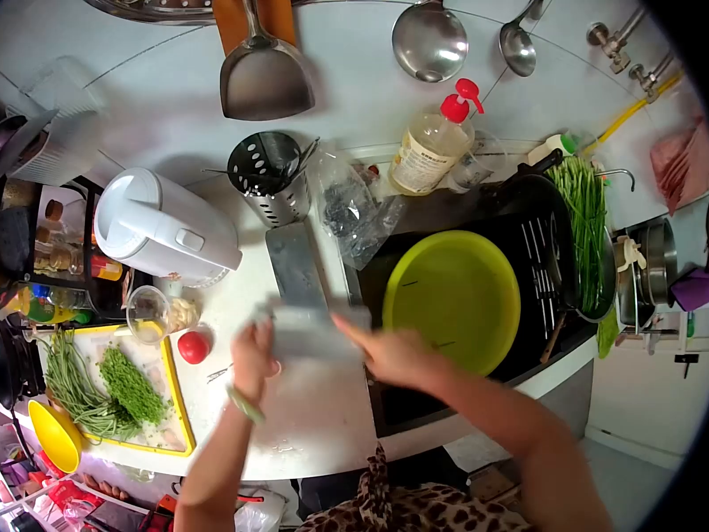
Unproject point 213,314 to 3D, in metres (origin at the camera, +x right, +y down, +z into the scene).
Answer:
(-0.256, 0.090, 0.444)

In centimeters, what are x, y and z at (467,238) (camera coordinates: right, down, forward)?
(25.2, -6.0, 56.8)

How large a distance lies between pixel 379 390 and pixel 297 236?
1.008ft

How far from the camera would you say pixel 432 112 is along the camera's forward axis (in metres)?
0.33

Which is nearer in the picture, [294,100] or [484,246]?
[294,100]

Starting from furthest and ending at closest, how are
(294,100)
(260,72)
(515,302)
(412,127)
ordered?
(515,302)
(412,127)
(294,100)
(260,72)

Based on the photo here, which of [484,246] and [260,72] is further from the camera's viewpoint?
[484,246]

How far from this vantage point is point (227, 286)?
1.488ft

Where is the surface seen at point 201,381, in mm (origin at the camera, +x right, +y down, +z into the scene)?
(-284, 223, 425)

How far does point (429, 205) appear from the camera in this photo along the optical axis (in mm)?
577

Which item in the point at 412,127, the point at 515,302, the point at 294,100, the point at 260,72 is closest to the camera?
the point at 260,72

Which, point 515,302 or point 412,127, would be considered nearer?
point 412,127

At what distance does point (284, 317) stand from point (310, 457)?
29.1 cm

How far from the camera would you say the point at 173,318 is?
15.53 inches

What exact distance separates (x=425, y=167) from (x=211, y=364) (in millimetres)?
504

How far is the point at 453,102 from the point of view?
0.938ft

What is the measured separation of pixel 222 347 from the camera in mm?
434

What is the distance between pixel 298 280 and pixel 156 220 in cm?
24.8

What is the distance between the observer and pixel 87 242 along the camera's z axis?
0.24 metres

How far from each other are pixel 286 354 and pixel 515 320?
534 mm

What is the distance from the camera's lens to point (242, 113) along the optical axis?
0.23m

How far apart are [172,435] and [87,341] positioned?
0.983ft

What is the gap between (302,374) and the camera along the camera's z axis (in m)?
0.44
